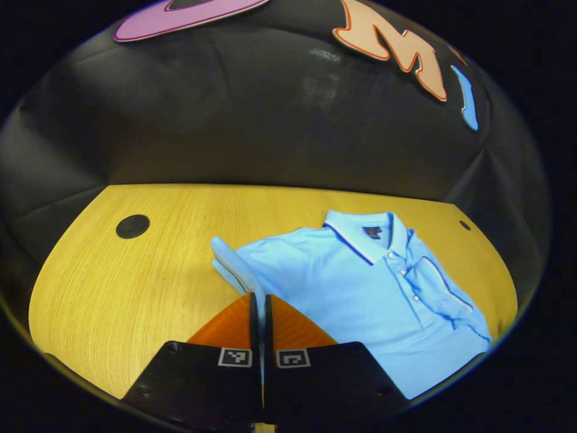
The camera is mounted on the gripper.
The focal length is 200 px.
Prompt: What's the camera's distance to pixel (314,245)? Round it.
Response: 26 cm

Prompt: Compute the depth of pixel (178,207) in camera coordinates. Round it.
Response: 28 cm

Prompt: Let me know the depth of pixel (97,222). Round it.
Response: 20 cm

